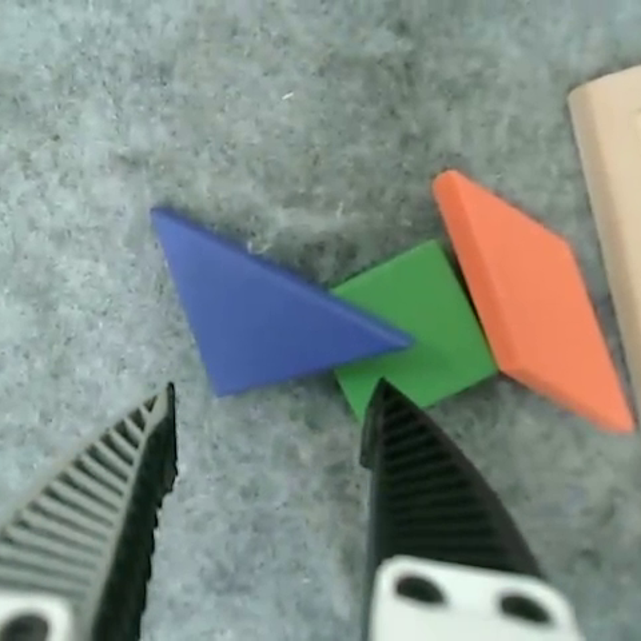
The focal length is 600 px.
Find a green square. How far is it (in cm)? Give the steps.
Position in the image: (426, 334)
Edges: (371, 267), (433, 403)
Size in the image = √((433 − 371)² + (403 − 267)²) = 149 px
True size ≈ 3.5 cm
Distance = focal length × true size ÷ size in the image = 600 × 3.5 ÷ 149 = 14.1 cm
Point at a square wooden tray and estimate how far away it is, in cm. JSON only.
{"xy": [610, 172], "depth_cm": 14.1}
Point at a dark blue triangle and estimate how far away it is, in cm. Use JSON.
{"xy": [253, 314], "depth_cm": 13.9}
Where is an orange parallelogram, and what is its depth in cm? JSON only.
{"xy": [530, 301], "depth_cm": 13.6}
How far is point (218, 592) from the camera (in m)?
0.159
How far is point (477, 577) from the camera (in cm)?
7.7
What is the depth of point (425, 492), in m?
0.096
